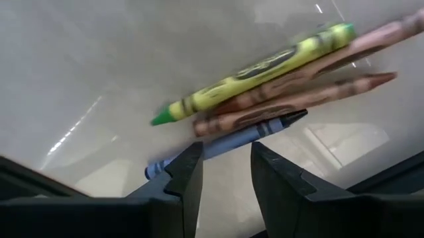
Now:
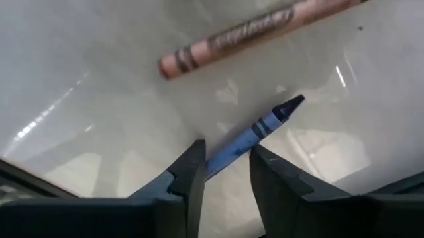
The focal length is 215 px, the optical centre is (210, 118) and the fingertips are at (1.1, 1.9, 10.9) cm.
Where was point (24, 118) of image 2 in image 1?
[56, 135]
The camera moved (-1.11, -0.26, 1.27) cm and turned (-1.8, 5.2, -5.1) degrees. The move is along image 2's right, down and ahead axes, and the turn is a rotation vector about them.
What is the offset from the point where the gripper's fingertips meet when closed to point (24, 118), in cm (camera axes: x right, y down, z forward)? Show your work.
Match in image 1: (56, 135)
Lens distortion: small
Corrected for the turn = (56, 135) rotated by (1.8, -5.2, 5.1) degrees = (24, 114)
Parallax in y = 114 − 118 = -4 px, too small to triangulate
Estimated depth ≈ 9.7 cm
Right of the camera ≈ -8.5 cm
Down from the camera ≈ 0.0 cm
Offset = (right, down, depth) − fingertips = (-8.5, 0.0, 9.7) − (1.1, 1.9, 10.9) = (-9.6, -1.9, -1.2) cm
Is that point where the fingertips would close? no
